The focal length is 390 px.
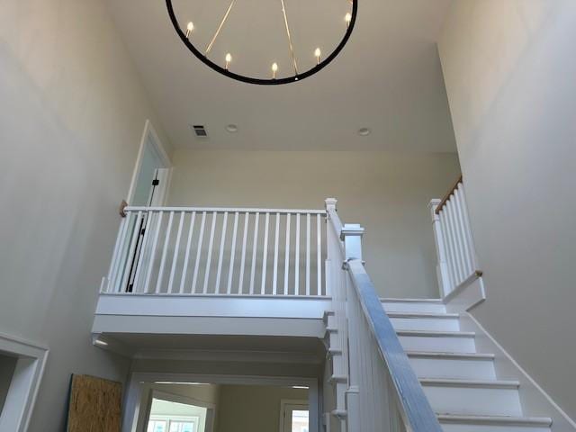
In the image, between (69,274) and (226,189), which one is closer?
(69,274)

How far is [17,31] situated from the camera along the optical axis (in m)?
2.49

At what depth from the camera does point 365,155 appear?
19.1 ft

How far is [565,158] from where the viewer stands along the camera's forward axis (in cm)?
204

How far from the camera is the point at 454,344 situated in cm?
290

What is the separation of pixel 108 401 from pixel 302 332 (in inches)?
79.9

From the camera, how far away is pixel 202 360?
14.8 feet

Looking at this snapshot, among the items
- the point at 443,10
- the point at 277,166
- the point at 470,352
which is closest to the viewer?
the point at 470,352

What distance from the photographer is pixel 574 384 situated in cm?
191

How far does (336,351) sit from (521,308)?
1156 millimetres

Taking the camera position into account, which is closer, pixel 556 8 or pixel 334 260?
pixel 556 8

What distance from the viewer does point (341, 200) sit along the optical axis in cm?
555

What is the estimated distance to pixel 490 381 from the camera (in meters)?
2.39

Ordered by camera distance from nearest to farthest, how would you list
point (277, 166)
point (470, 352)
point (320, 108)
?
point (470, 352) < point (320, 108) < point (277, 166)

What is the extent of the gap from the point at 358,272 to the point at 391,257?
138 inches

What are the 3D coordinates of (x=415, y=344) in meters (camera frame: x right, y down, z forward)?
(0.94, 0.94, 2.89)

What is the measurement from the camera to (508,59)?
2670 mm

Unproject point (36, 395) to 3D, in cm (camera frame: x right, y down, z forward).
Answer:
(-177, 127, 278)

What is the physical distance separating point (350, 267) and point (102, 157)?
9.13 ft

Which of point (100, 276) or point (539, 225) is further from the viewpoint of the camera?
point (100, 276)

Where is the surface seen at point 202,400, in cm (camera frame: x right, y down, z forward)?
(-146, 317, 675)

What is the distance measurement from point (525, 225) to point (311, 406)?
3046 millimetres

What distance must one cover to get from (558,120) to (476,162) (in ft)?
3.14
